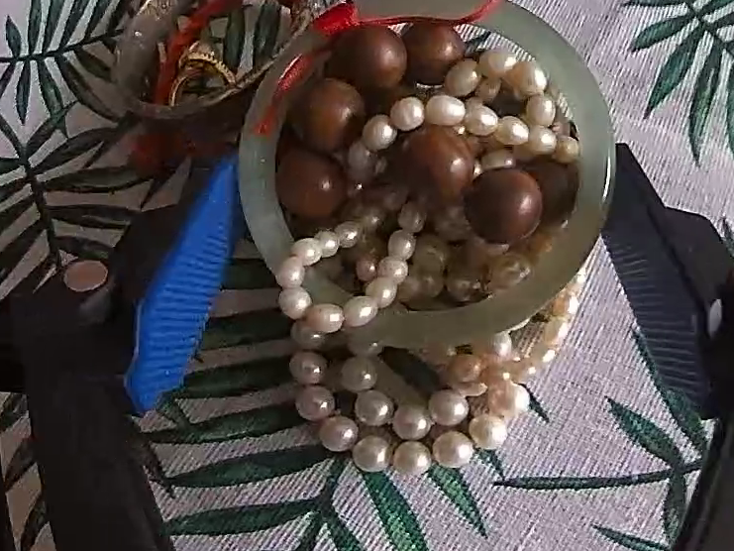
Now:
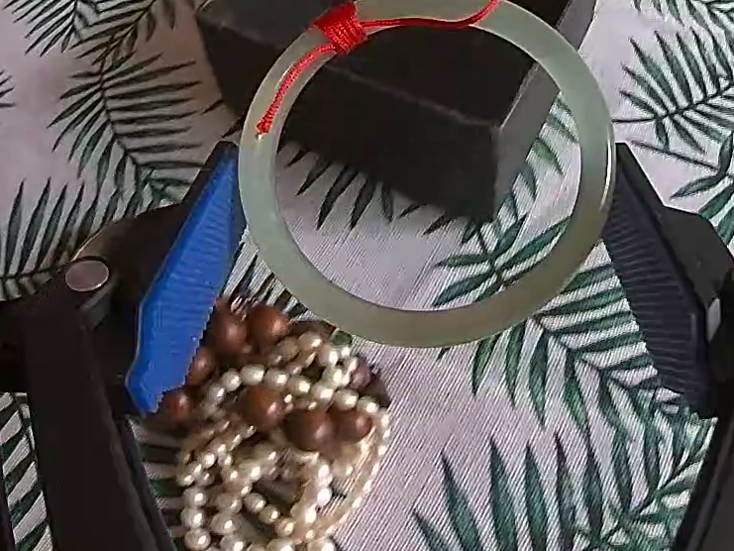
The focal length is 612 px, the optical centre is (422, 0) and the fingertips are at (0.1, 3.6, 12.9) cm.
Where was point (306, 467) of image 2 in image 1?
[493, 272]
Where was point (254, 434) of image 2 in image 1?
[419, 225]
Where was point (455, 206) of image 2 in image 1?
out of view
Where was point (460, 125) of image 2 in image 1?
out of view
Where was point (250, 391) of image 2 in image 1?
[422, 137]
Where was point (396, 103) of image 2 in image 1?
out of view
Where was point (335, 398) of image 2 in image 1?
[546, 142]
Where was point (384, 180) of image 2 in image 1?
out of view
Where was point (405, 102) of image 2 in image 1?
out of view
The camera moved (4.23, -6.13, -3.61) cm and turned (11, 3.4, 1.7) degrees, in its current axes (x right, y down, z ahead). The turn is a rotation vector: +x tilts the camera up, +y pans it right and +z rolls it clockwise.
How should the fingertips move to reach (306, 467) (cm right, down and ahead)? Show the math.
In image 1: (493, 272)
Lens distortion: too large to triangulate
Depth by eye ≈ 13.0 cm
Right of the camera ≈ -3.2 cm
Down from the camera ≈ 12.9 cm
From the fingertips = (right, down, depth) - fingertips = (-3.2, 12.9, 13.0) - (0.1, 3.6, 12.9) = (-3.3, 9.3, 0.1) cm
Is that point where the fingertips would close? no
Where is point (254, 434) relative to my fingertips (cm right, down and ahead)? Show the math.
In image 1: (419, 225)
Lens distortion: too large to triangulate
Depth by eye ≈ 13.4 cm
Right of the camera ≈ -4.7 cm
Down from the camera ≈ 12.1 cm
From the fingertips = (right, down, depth) - fingertips = (-4.7, 12.1, 13.4) - (0.1, 3.6, 12.9) = (-4.8, 8.5, 0.5) cm
Is that point where the fingertips would close? no
